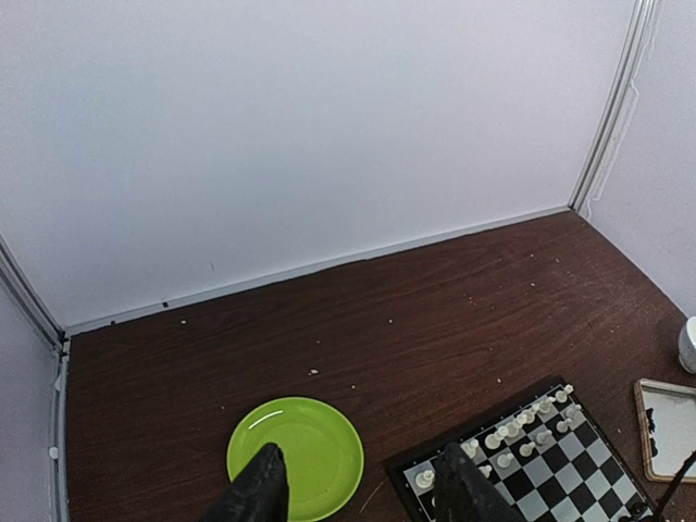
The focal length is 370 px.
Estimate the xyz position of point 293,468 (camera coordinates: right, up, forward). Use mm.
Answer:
(-72, -217, 362)

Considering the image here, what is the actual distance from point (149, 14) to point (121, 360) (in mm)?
451

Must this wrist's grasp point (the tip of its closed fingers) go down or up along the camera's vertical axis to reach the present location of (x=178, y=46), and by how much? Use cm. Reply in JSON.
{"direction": "up", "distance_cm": 30.7}

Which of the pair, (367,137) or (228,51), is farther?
(367,137)

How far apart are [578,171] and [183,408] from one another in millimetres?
959

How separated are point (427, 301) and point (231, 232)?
0.32 metres

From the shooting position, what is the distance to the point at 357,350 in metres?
0.49

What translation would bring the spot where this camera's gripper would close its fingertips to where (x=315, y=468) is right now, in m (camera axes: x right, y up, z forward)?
(-0.048, -0.164, 0.271)

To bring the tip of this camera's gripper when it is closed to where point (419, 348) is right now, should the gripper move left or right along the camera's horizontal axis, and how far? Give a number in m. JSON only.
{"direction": "right", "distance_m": 0.084}

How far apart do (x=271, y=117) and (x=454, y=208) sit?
394 millimetres

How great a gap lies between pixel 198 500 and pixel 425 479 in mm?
251

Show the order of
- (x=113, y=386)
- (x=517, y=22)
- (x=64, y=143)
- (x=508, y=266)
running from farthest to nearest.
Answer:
1. (x=508, y=266)
2. (x=517, y=22)
3. (x=113, y=386)
4. (x=64, y=143)

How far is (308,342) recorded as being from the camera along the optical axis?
498mm

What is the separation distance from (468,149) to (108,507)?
0.75m

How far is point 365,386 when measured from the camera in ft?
1.49

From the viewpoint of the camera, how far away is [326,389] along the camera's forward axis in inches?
17.54

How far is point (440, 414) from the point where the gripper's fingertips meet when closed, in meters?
0.37

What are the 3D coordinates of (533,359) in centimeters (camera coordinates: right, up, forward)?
(26.0, -13.0, 49.2)

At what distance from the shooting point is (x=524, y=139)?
0.64 meters

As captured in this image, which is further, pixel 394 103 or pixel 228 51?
pixel 394 103

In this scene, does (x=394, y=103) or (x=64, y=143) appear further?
(x=394, y=103)

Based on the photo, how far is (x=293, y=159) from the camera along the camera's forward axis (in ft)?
1.60

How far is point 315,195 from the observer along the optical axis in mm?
541

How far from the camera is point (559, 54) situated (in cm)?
53.1

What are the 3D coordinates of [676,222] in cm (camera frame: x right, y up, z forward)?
(71.5, 11.1, 60.1)

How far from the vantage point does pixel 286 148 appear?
1.549 ft

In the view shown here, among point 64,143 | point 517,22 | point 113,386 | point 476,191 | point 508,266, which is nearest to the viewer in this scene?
point 64,143
